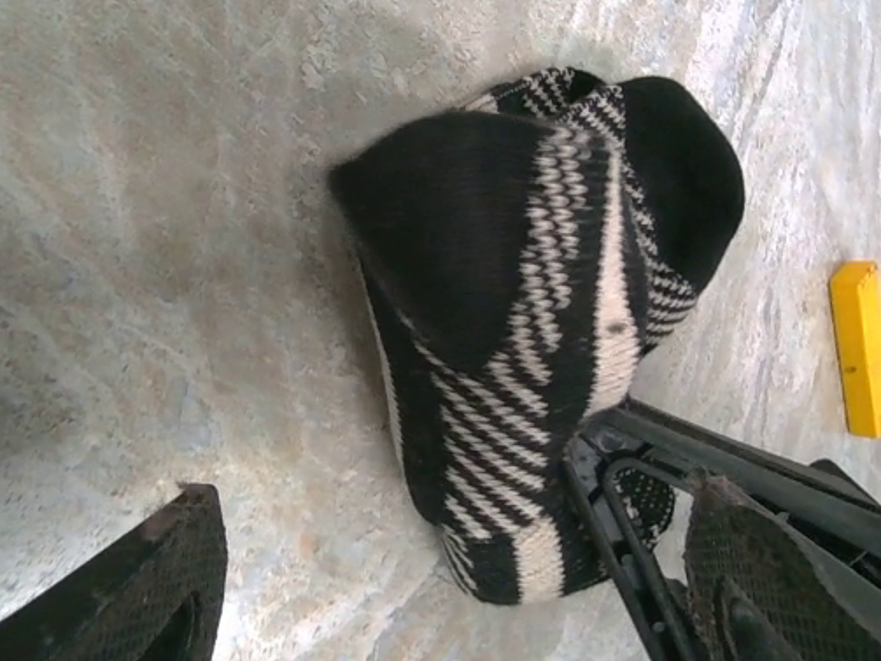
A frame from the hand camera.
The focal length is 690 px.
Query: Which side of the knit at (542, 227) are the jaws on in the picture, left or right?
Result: left
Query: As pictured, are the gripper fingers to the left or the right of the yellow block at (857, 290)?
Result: left
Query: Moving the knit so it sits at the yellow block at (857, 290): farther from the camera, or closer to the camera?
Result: farther
